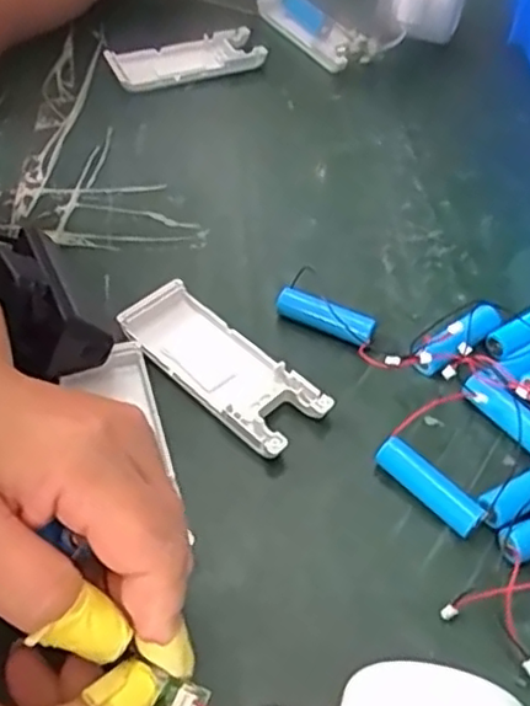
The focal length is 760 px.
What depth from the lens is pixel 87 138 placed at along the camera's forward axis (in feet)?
1.54

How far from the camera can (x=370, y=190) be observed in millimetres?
448

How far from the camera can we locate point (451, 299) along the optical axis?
39.1 centimetres

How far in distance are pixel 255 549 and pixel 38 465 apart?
0.12 m

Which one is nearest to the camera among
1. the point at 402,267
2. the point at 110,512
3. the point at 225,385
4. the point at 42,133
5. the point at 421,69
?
the point at 110,512

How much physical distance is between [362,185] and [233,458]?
202 millimetres

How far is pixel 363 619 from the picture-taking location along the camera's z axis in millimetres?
287

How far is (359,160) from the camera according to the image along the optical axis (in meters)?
0.47

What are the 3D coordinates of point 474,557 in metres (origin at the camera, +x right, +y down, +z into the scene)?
(0.083, 0.081, 0.302)

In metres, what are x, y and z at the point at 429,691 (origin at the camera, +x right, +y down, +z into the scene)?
(0.049, 0.101, 0.228)

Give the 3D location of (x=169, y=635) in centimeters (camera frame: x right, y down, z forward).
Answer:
(-2.9, 8.4, 23.0)

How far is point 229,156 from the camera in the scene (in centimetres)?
46.8

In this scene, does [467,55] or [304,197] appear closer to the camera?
[304,197]

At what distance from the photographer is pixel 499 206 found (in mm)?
434

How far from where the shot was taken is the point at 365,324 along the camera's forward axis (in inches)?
14.35

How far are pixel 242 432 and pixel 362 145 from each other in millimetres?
227

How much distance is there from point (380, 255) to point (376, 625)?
0.20 meters

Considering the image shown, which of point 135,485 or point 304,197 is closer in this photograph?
point 135,485

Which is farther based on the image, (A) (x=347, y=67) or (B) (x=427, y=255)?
(A) (x=347, y=67)

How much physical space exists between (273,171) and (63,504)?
11.16 inches

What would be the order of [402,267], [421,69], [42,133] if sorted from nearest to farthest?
[402,267] < [42,133] < [421,69]

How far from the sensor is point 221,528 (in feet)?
1.04

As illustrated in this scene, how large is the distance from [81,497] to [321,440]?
0.462ft
